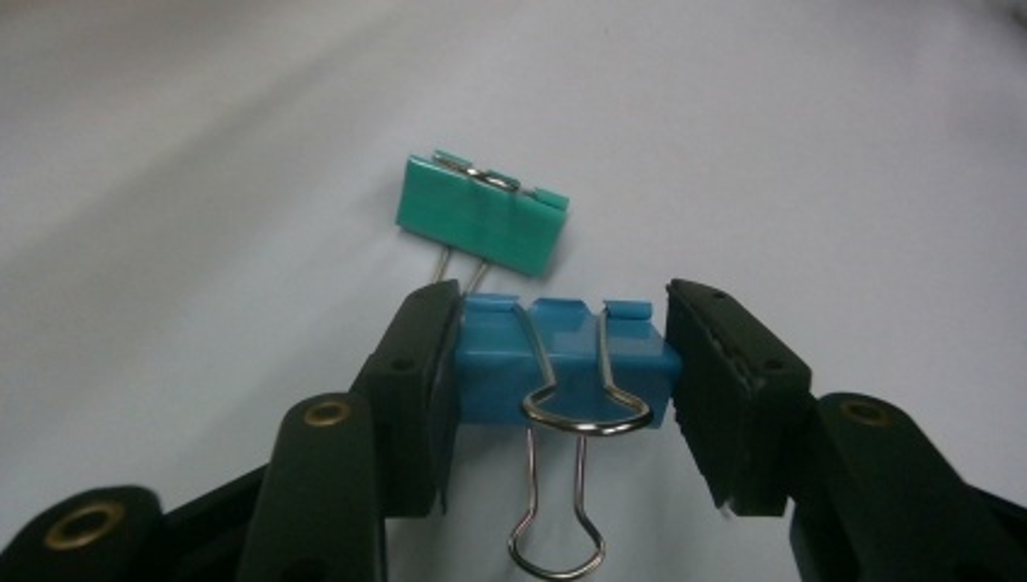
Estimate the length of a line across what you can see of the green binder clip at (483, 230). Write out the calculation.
True size ~ 4.1 cm
Edge pixels: (401, 200), (551, 255)
Size in pixels = sqrt((551 - 401)**2 + (255 - 200)**2) = 160 px
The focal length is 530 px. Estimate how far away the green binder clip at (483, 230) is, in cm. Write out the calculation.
Depth = focal length * true size / size in pixels = 530 * 4.1 / 160 = 13.6 cm
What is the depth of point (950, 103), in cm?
23.4
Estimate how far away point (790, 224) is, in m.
0.17
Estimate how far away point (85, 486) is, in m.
0.10
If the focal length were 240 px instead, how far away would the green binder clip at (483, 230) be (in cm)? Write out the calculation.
Depth = focal length * true size / size in pixels = 240 * 4.1 / 160 = 6.1 cm
